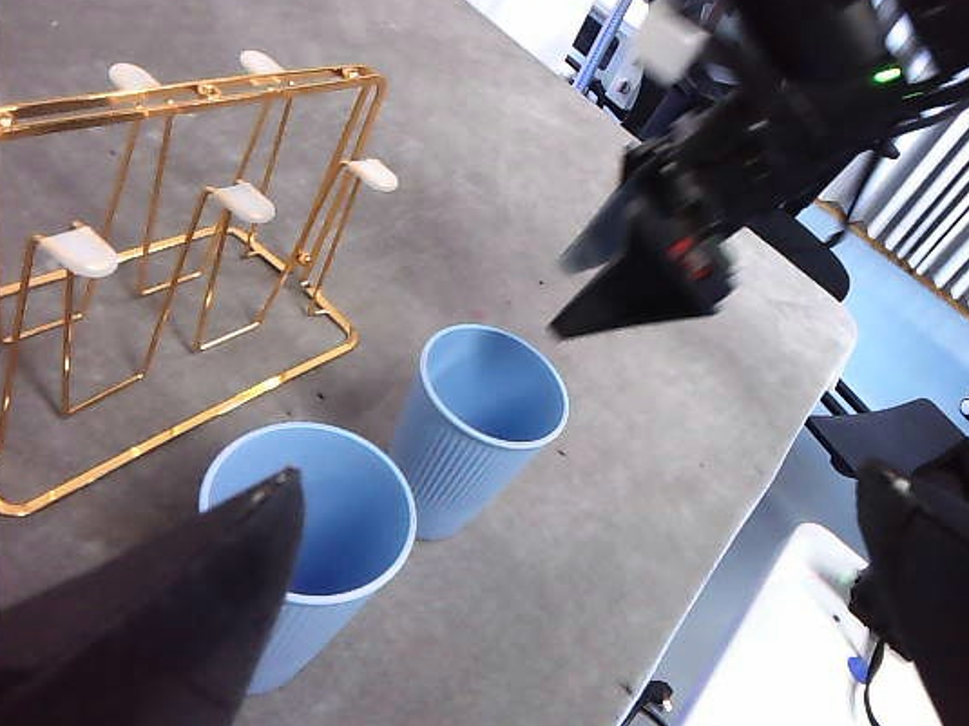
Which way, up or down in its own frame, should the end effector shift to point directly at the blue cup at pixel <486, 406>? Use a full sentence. For pointing at the blue cup at pixel <486, 406>, the required vertical shift in the end effector's frame is down.
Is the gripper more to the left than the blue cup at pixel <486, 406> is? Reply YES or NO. NO
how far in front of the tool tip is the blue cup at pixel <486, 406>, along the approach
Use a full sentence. The forward offset of the blue cup at pixel <486, 406> from the gripper's fingertips along the tool axis is 31.3 centimetres.
